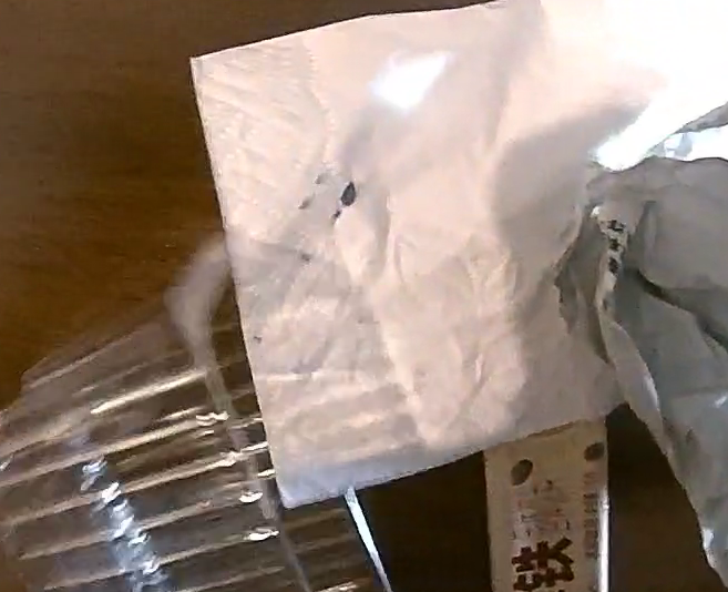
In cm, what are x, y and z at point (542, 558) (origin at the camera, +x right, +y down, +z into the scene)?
(3.8, 5.2, 16.1)

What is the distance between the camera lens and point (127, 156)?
5.34 inches

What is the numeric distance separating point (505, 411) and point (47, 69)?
0.10 meters

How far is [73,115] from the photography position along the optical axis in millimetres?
132

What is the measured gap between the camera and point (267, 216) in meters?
0.14

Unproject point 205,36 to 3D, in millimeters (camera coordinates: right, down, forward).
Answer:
(-25, -45, 135)

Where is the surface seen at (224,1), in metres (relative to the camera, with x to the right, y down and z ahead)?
(-0.022, -0.051, 0.135)

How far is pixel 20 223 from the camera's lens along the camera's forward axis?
0.439ft

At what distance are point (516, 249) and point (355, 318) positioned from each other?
3.1cm

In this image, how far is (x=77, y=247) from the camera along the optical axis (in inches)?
5.37

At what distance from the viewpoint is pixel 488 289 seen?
5.68 inches

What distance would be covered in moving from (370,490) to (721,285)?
7.7cm

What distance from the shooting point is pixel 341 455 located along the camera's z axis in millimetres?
141

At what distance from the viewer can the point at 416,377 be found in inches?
5.62

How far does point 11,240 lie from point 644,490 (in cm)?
13.9

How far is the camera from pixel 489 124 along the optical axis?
14.3 centimetres

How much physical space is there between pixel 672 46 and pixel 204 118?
0.09m
